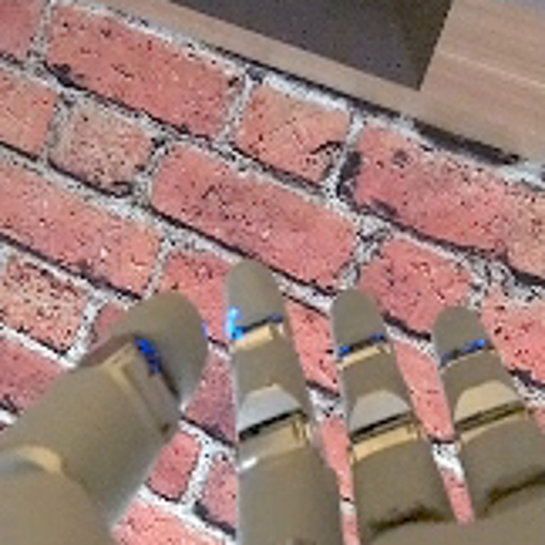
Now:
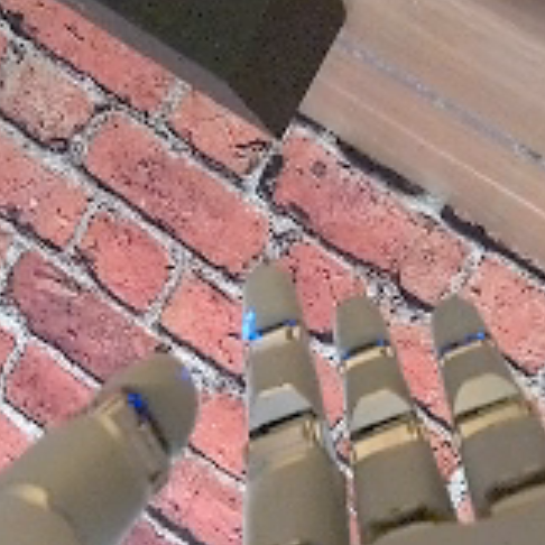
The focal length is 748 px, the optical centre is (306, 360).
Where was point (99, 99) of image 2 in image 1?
[156, 133]
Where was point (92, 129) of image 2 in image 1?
[154, 166]
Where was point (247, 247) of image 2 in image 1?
[334, 256]
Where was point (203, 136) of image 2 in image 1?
[271, 149]
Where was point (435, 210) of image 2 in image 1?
[536, 175]
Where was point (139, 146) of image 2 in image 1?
[205, 173]
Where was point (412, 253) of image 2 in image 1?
[516, 228]
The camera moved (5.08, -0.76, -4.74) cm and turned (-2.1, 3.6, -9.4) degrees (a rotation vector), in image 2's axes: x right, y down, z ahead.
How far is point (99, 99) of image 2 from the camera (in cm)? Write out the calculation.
Same point in image 1: (156, 133)
Lens distortion: small, but non-square pixels can throw off triangulation
Depth by eye ~ 66.0 cm
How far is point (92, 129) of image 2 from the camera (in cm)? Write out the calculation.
Same point in image 1: (154, 166)
Lens distortion: small, but non-square pixels can throw off triangulation
Depth by eye ~ 66.2 cm
